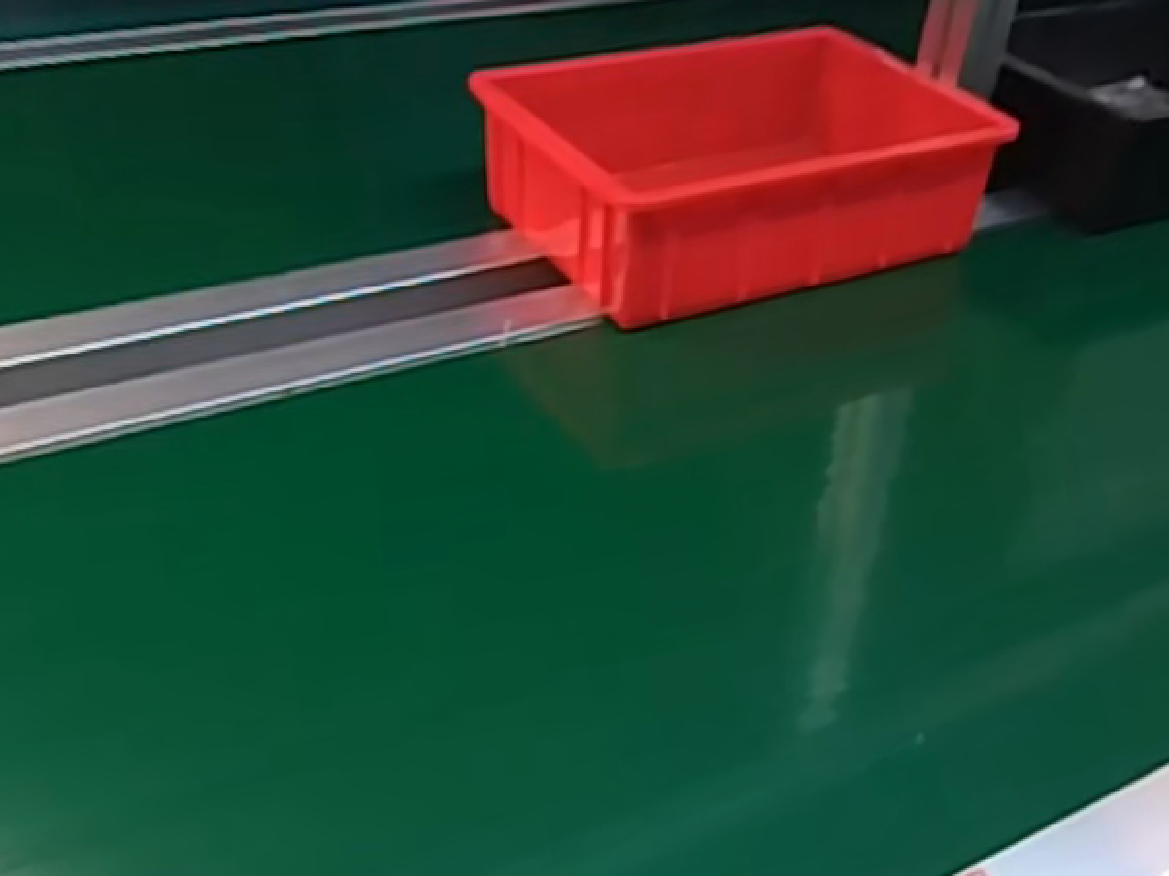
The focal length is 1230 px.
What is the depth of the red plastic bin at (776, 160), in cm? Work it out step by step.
Edges: (488, 201), (1016, 132)
True span ≈ 34.6 cm
Span in pixels = √((1016 − 488)² + (201 − 132)²) = 532 px
Distance from the camera = focal length × true span ÷ span in pixels = 1230 × 34.6 ÷ 532 = 80.0 cm
